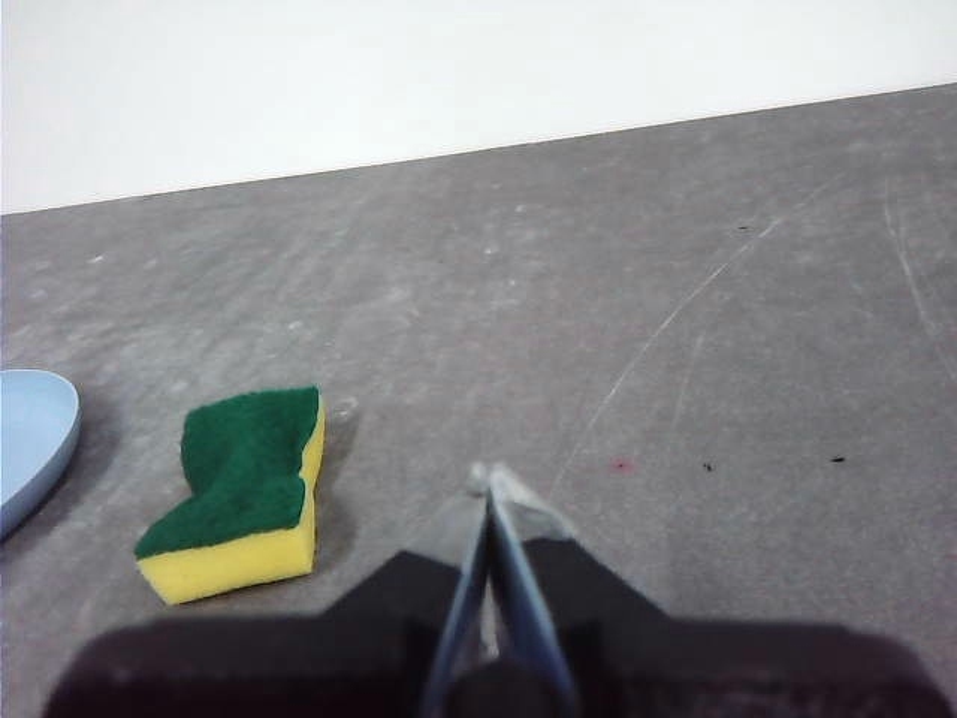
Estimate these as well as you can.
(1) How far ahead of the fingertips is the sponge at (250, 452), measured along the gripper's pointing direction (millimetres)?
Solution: 153 mm.
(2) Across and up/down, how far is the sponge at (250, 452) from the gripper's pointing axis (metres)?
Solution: 0.108 m left, then 0.078 m down.
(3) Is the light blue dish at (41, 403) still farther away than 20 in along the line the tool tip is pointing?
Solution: No.
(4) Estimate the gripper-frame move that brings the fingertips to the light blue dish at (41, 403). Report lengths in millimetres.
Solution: 267 mm left, then 99 mm down, then 252 mm forward.
